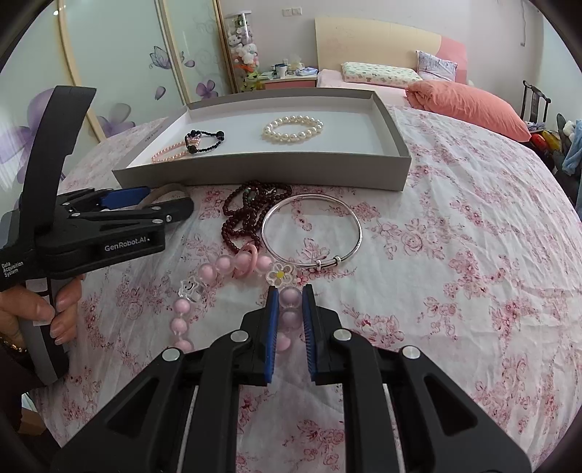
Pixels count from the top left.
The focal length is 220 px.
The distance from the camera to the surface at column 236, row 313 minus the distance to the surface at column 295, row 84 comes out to -1432 millimeters.
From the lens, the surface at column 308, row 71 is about 1549 millimeters away.
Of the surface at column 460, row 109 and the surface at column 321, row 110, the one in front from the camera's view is the surface at column 321, row 110.
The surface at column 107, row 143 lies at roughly 414 millimeters from the camera.
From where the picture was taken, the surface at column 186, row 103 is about 1289 millimeters away.
